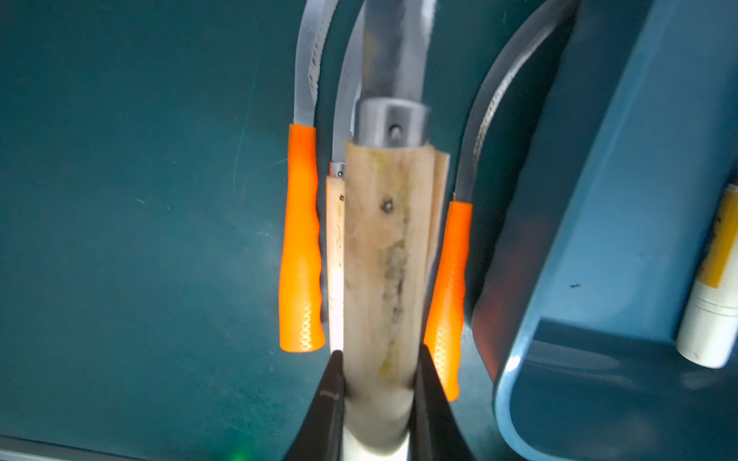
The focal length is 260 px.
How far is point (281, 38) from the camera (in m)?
0.152
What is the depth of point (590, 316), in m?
0.200
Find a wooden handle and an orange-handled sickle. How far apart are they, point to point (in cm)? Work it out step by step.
Wooden handle: at (334, 183), depth ≈ 15.8 cm
Orange-handled sickle: at (301, 298), depth ≈ 17.6 cm
Gap across the image ≈ 7.5 cm
Depth gap = 17.6 - 15.8 = 1.8 cm
Straight-line distance = √(gap across the image² + depth gap²) = √(7.5² + 1.8²) = 7.7 cm
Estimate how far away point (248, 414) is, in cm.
22.6
